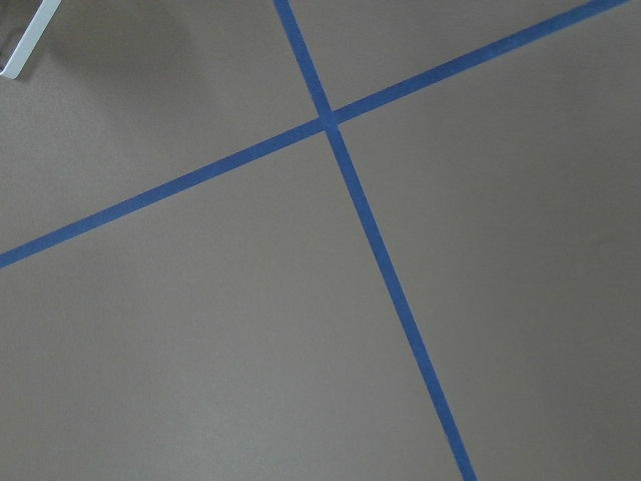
1. How far is the surface at (89, 96) away from the surface at (352, 244)?
A) 221 millimetres
B) 419 millimetres
C) 793 millimetres
D) 117 millimetres
A) 221 millimetres
2. whats closer to the camera the surface at (604, 71) or the surface at (20, 421)
A) the surface at (20, 421)
B) the surface at (604, 71)
B) the surface at (604, 71)
3. From the camera, how far is the surface at (361, 189)?
A) 338 millimetres
B) 159 millimetres
A) 338 millimetres
4. Where along the depth axis is the surface at (89, 96), counting from the camera?
A) 229 millimetres
B) 153 millimetres
C) 102 millimetres
D) 342 millimetres
D) 342 millimetres
5. If you measured straight from the surface at (361, 189) to the surface at (134, 46) with a ruler, what would you get?
A) 21 millimetres
B) 193 millimetres
C) 92 millimetres
D) 43 millimetres
B) 193 millimetres
6. distance from the surface at (218, 186) to the surface at (20, 421)?
A) 917 millimetres
B) 598 millimetres
C) 254 millimetres
D) 390 millimetres
C) 254 millimetres
7. Check whether the distance from the camera to the surface at (218, 186) is below 600 millimetres.
A) Yes
B) No
A) Yes
8. The surface at (134, 46) closer than 150 millimetres to the lens?
A) Yes
B) No
B) No
